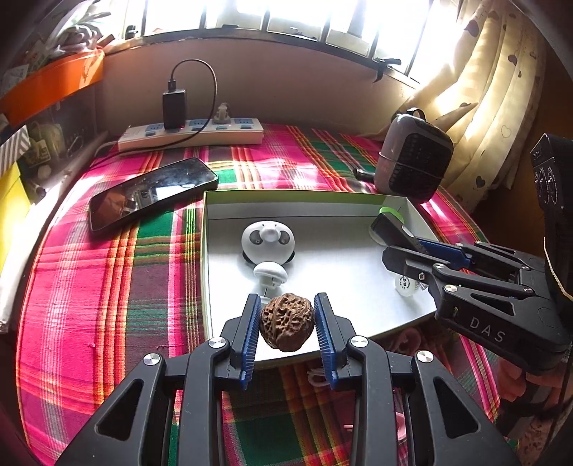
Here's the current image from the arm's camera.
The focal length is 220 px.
Operator: Compute the depth of the wrinkled brown walnut at <287, 319> in camera coordinates.
Robot: It's roughly 10.1 cm from the lens.
Operator: Compute the depth of the phone at <183, 180> in camera coordinates.
Robot: It's roughly 22.9 cm from the lens.
Operator: Compute the depth of the box at <337, 261> in camera coordinates.
Robot: It's roughly 20.5 cm from the lens.
Operator: Compute the depth of the power strip at <241, 130> in camera coordinates.
Robot: It's roughly 32.2 cm from the lens.
Operator: the wrinkled brown walnut at <287, 319> how wide
Robot: It's about 2.7 cm across.
Operator: Let me check the distance from the wrinkled brown walnut at <287, 319> to the box at <337, 261>.
Robot: Roughly 11.5 cm.
